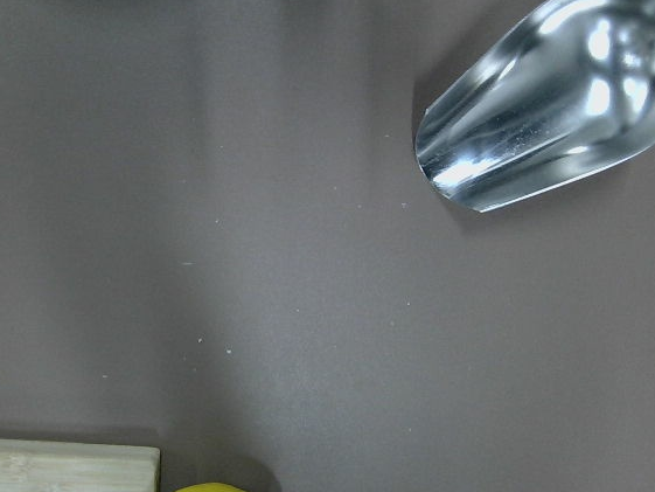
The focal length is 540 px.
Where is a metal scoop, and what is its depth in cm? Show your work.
Pixel: (570, 95)
Endpoints: (511, 30), (603, 169)
Size in pixels = √((603 − 511)² + (169 − 30)²) = 167 px
Real size ≈ 9.5 cm
Depth = focal length × real size ÷ size in pixels = 540 × 9.5 ÷ 167 = 30.7 cm
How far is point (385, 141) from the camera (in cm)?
32.9
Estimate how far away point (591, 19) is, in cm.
29.7
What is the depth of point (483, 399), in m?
0.366
